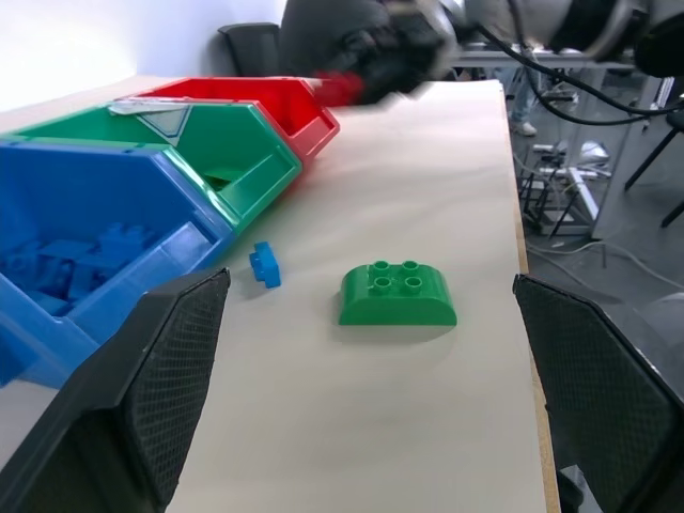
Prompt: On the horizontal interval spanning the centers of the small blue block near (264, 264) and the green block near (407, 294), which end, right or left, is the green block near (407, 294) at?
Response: right

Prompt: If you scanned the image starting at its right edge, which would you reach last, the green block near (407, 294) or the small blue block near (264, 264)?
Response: the small blue block

